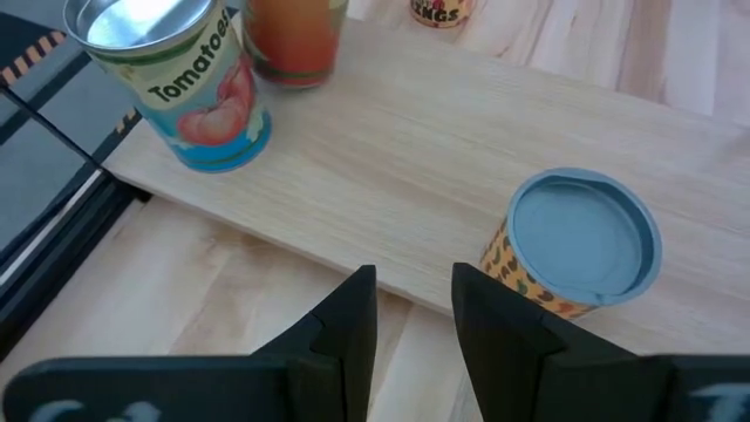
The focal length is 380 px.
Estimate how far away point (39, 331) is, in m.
0.25
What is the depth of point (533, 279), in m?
0.15
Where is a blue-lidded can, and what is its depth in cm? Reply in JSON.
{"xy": [581, 239], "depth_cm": 16.9}
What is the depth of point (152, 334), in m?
0.25
